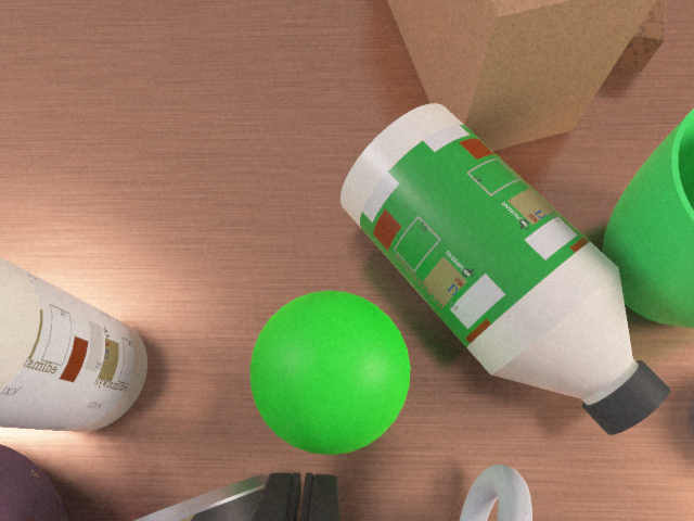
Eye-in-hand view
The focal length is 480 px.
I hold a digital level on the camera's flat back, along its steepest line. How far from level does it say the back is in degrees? 22
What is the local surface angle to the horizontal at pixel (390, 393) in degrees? 55
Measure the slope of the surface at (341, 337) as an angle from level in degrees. 16
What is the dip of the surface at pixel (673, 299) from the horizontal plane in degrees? 84
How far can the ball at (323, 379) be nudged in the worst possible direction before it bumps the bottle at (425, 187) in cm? 1.9
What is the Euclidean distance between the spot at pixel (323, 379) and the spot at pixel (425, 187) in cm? 8.6
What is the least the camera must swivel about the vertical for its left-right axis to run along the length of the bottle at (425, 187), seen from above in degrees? 52
